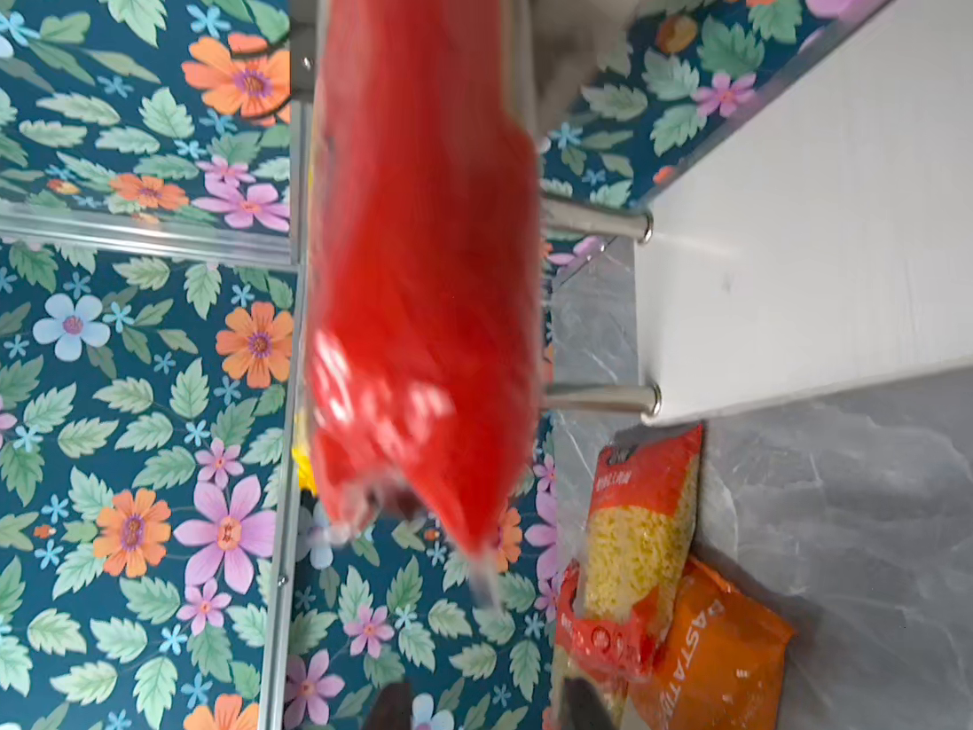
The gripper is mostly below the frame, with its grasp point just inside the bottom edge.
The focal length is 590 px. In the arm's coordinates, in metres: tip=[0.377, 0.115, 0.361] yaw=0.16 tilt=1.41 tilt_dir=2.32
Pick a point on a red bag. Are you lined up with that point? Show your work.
Red bag: pixel (426, 231)
Where the gripper would land if it went straight down: (473, 706)
Error right in the picture ~ 0.053 m (as if seen from straight overhead; perspective puts the point's pixel left of the landing spot)
Error up in the picture ~ 0.042 m
Picture right, in the arm's axes = (cos(yaw), sin(yaw)) = (cos(0.16), sin(0.16)) = (0.987, 0.159)
Picture up, in the arm's axes = (-sin(yaw), cos(yaw)) = (-0.159, 0.987)
Move = error right * picture right + error up * picture up = 0.053 * (0.987, 0.159) + 0.042 * (-0.159, 0.987) = (0.046, 0.050) m
Goal = tip + move = (0.377, 0.115) + (0.046, 0.050) = (0.423, 0.165) m
Length of the move = sqrt(0.046**2 + 0.050**2) = 0.068 m
Lined up (within 0.02 m)? 0.068 >= 0.02, so no
